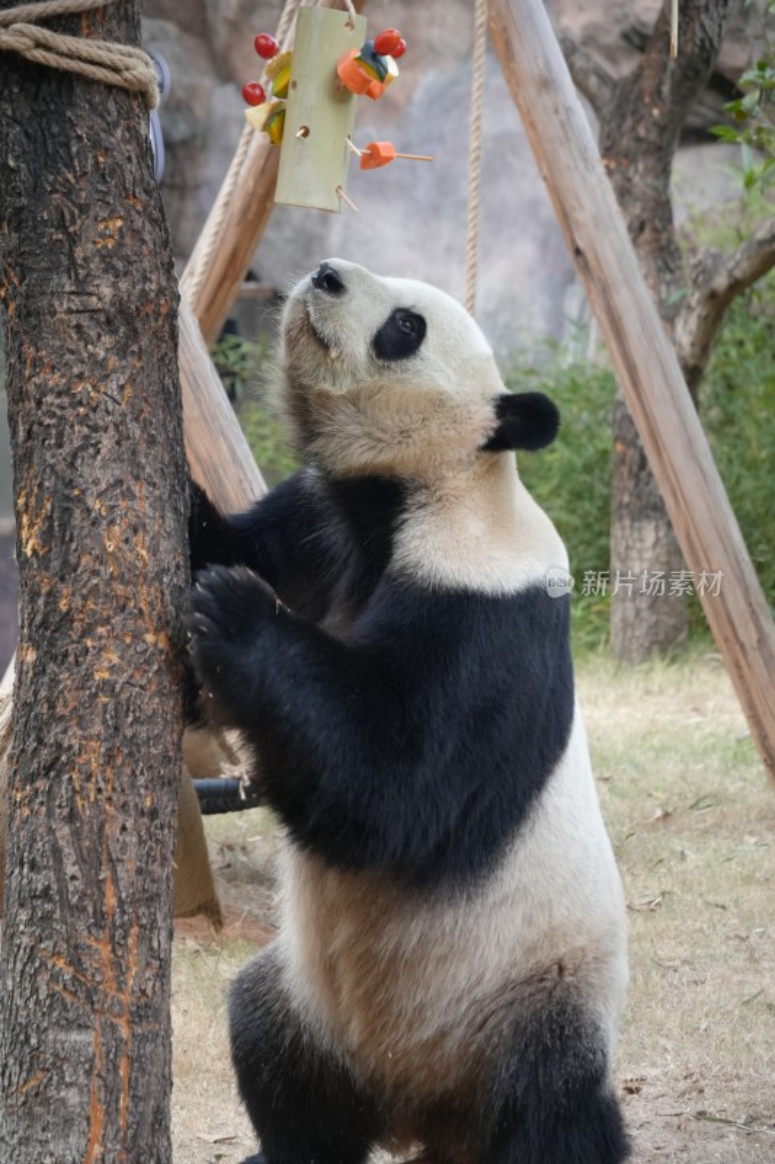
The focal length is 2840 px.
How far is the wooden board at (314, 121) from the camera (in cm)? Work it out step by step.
Edge pixels: (332, 8), (308, 208)
True size ≈ 34.5 cm
Apparent size = sqrt((332 - 308)^2 + (208 - 8)^2) = 201 px
Depth = focal length * true size / apparent size = 2840 * 34.5 / 201 = 487.5 cm
